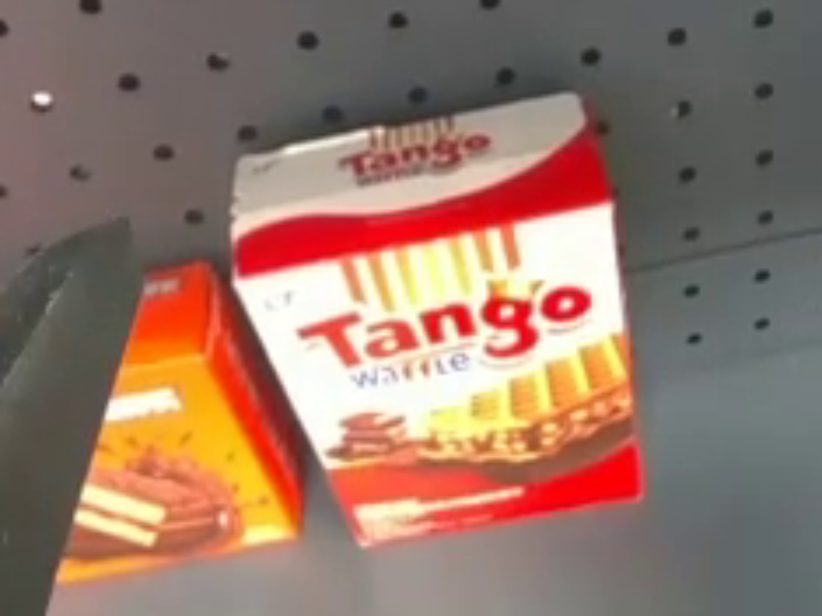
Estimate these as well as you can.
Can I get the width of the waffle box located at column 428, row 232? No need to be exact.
10 cm
